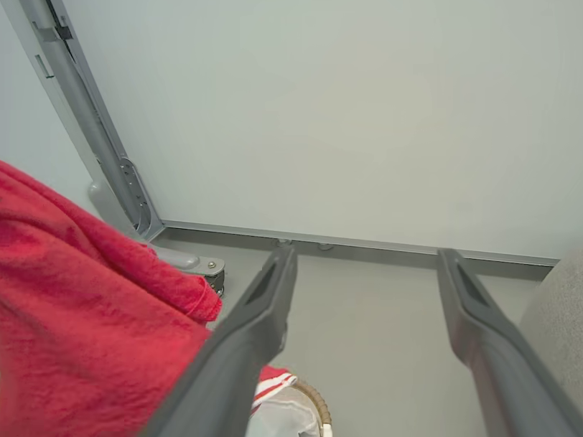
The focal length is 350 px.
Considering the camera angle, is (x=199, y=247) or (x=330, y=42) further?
(x=199, y=247)

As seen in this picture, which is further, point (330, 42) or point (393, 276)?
point (393, 276)

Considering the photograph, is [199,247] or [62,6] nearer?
[62,6]

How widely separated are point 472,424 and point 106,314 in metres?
0.498

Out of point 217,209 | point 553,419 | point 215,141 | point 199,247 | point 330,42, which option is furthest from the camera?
point 199,247

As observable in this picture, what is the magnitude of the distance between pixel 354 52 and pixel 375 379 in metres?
0.510

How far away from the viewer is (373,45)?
0.502 meters

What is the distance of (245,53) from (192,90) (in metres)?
0.131

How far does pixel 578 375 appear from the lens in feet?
0.771

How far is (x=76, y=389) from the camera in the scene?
20.6cm

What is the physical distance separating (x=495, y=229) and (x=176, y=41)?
2.079ft

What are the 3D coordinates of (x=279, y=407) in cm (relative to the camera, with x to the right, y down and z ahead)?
(-1.4, 23.0, 42.7)

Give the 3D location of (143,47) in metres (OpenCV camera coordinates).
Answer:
(-0.244, -0.288, 0.641)

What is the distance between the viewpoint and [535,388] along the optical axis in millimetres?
56

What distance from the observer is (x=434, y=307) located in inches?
24.95

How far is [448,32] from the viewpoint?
45.6cm

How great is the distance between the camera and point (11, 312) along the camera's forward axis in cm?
19.0

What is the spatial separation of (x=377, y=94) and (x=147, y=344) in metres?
0.470

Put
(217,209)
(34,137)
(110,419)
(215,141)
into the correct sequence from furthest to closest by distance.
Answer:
(217,209) > (215,141) > (34,137) > (110,419)

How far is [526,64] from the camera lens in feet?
1.438

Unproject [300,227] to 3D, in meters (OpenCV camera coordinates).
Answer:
(0.021, 0.021, 0.756)

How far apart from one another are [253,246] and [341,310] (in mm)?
300

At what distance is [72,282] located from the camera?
0.199 m
